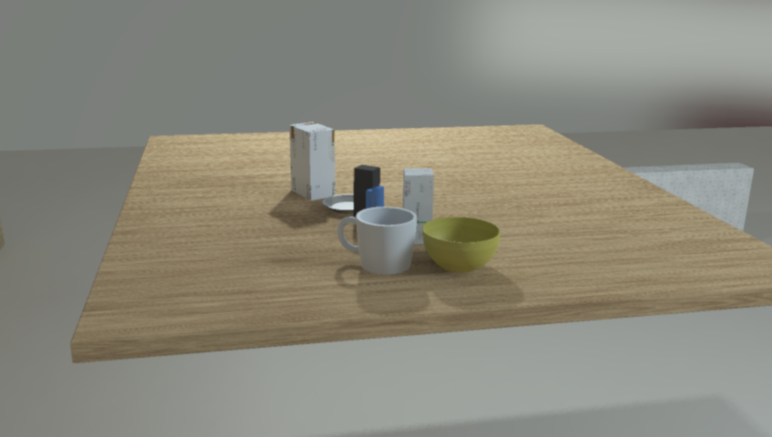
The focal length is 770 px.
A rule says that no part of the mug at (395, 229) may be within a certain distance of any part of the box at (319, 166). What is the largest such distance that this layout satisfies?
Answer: 29.7 centimeters.
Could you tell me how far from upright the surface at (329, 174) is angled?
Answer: 0°.
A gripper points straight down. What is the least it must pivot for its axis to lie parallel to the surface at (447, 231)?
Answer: 15°.
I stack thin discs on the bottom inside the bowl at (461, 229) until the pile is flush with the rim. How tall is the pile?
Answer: 5.5 centimeters.
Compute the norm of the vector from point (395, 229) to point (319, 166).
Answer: 39.6 centimeters.
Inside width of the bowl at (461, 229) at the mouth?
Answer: 11.4 centimeters.
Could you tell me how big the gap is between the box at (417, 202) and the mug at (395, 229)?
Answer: 4.7 centimeters.
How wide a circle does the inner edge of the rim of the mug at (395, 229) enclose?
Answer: 8.1 centimeters.
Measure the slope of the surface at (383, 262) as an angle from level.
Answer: 82°.
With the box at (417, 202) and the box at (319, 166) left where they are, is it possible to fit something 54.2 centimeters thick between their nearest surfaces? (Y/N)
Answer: N.
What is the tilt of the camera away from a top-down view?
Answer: 71°.
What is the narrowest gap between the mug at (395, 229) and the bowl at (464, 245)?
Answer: 1.0 centimeters.
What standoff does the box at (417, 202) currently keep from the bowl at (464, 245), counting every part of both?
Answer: 4.0 centimeters.
